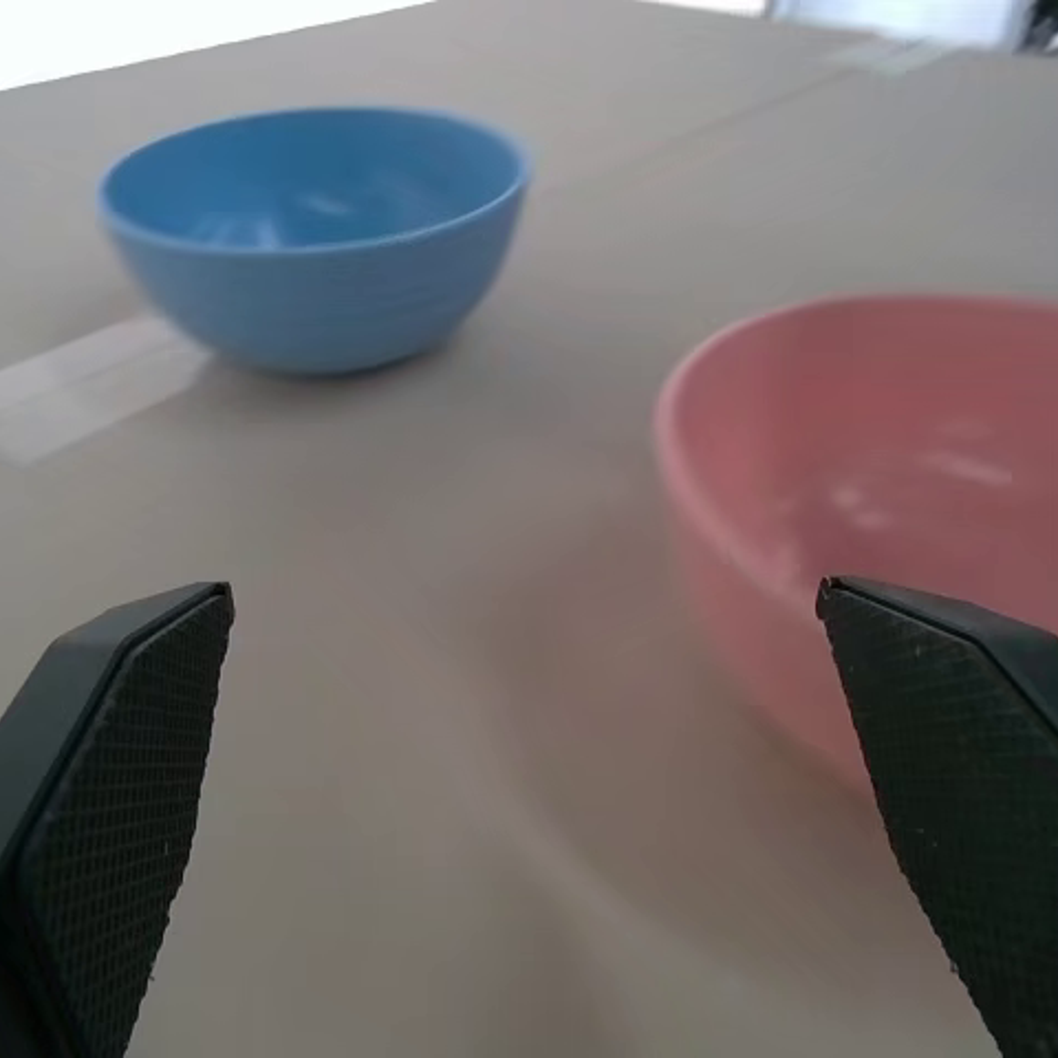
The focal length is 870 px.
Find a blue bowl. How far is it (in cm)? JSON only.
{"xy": [342, 197], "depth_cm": 32.8}
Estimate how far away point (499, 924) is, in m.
0.150
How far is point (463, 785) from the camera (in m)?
0.170
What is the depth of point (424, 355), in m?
0.301
